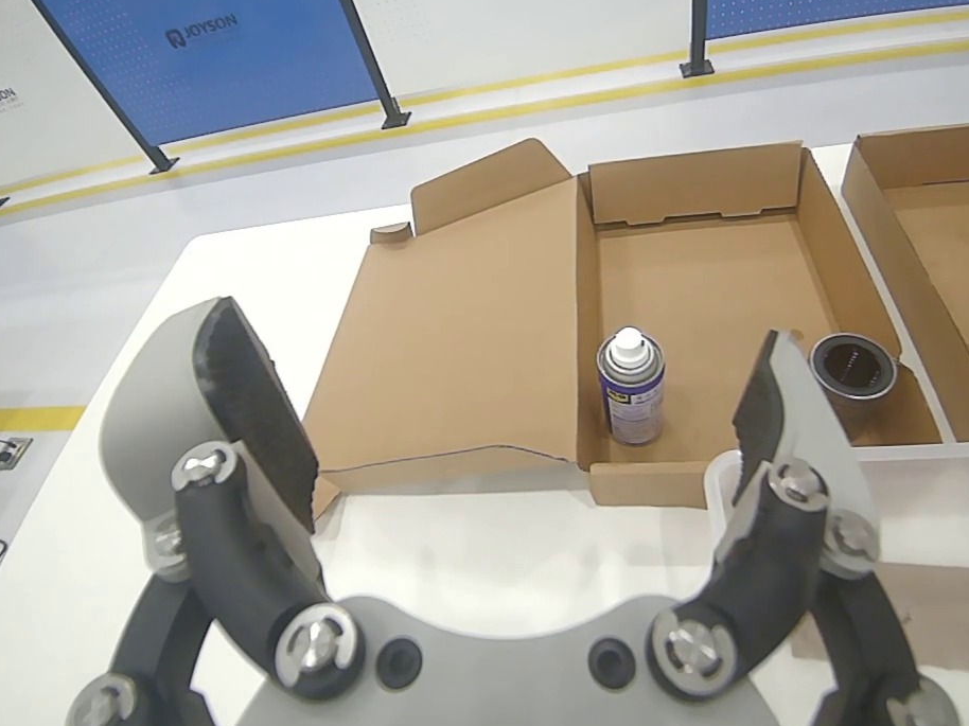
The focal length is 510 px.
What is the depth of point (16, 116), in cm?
269.9
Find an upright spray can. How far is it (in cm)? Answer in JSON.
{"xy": [631, 385], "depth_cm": 32.5}
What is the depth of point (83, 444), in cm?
52.1
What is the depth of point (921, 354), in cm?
38.3
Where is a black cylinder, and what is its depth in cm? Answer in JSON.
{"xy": [850, 372], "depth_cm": 33.1}
